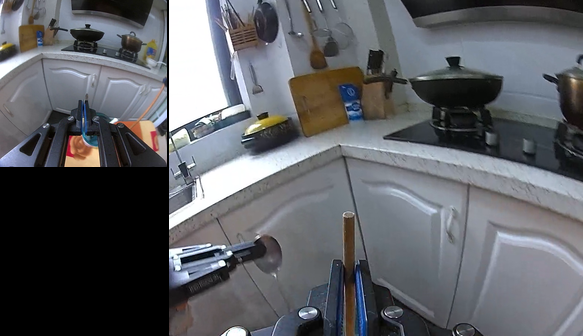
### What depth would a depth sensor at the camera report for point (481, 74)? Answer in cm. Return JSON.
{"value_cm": 57.1}

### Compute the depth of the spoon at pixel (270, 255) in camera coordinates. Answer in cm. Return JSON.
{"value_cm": 24.6}

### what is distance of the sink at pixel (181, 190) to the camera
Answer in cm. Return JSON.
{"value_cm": 71.0}

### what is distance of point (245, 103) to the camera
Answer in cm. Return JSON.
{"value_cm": 104.9}

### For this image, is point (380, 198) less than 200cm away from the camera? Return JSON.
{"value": true}

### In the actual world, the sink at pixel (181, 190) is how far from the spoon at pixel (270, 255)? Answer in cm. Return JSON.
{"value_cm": 82.5}

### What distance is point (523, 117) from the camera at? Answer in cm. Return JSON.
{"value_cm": 78.9}

